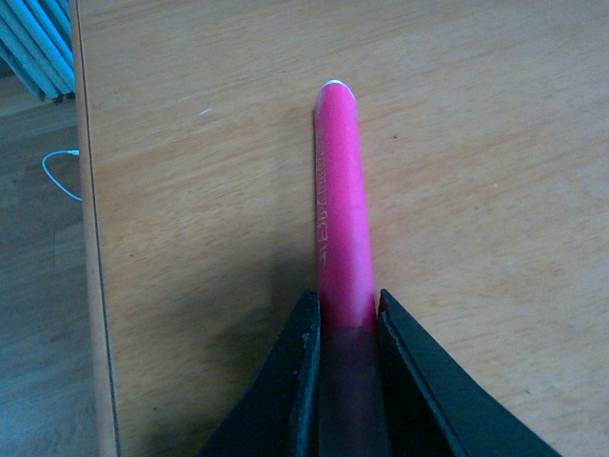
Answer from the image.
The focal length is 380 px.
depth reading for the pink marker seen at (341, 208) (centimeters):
11.2
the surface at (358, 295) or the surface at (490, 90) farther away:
surface at (490, 90)
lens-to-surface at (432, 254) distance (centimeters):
11.5
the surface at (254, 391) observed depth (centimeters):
6.5
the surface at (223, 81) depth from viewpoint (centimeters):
16.7
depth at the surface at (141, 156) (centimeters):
14.6
